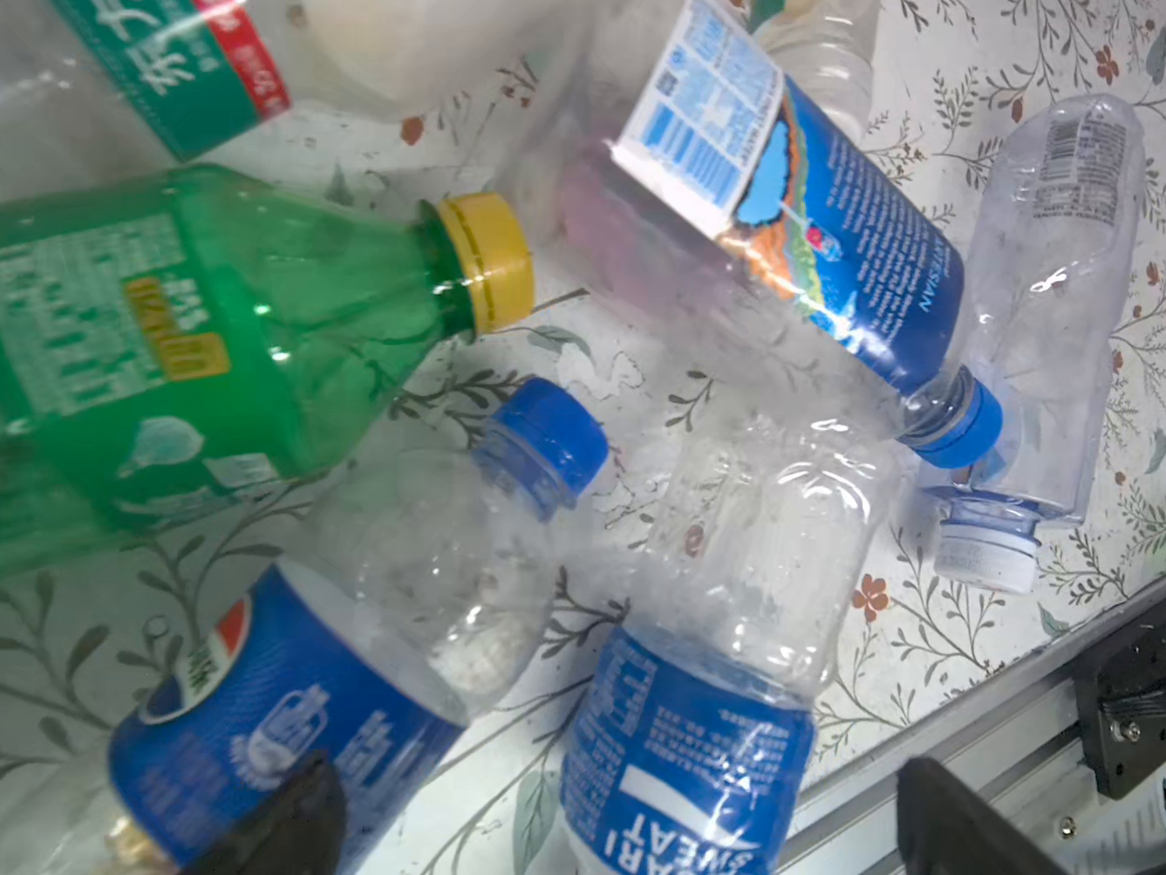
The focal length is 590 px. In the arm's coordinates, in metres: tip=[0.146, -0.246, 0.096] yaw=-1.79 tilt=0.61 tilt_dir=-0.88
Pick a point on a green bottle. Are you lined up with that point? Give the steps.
Green bottle: at (126, 352)
Spot straight below the gripper: (499, 639)
Gap right in the picture: about -0.073 m
Gap up in the picture: about 0.067 m
Picture right, in the arm's axes = (cos(yaw), sin(yaw)) = (cos(-1.79), sin(-1.79)) = (-0.217, -0.976)
Picture up, in the arm's axes = (-sin(yaw), cos(yaw)) = (0.976, -0.217)
Move = gap right * picture right + gap up * picture up = -0.073 * (-0.217, -0.976) + 0.067 * (0.976, -0.217) = (0.081, 0.057) m
New position = tip + move = (0.146, -0.246) + (0.081, 0.057) = (0.227, -0.189) m
Distance to move = sqrt(0.081^2 + 0.057^2) = 0.099 m
Lined up (within 0.02 m)? 0.099 >= 0.02, so no
